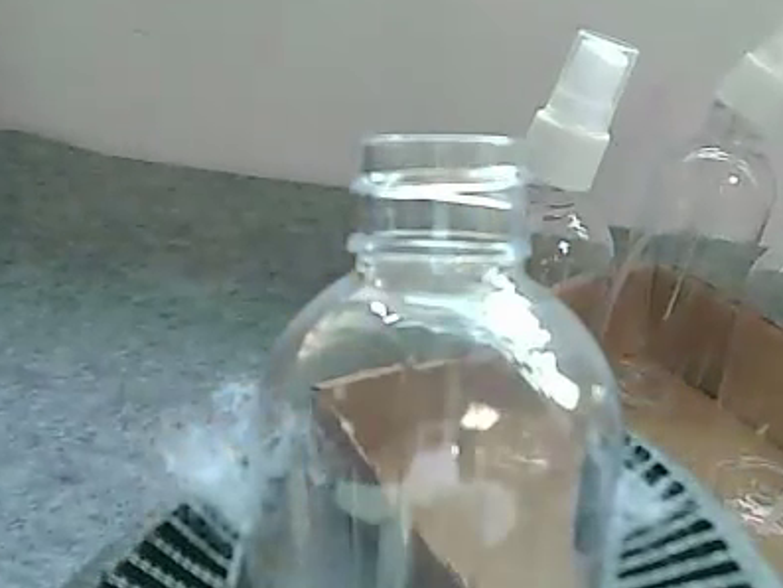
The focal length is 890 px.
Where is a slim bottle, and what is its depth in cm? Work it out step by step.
Pixel: (711, 200)
Opposite edges: (642, 402), (766, 40)
Apparent size = sqrt((766 - 642)**2 + (402 - 40)**2) = 383 px
Physical size ~ 13.3 cm
Distance from the camera = focal length * physical size / apparent size = 890 * 13.3 / 383 = 30.9 cm
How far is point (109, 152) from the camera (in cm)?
56.7
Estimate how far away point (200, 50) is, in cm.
50.3
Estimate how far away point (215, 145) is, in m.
0.532
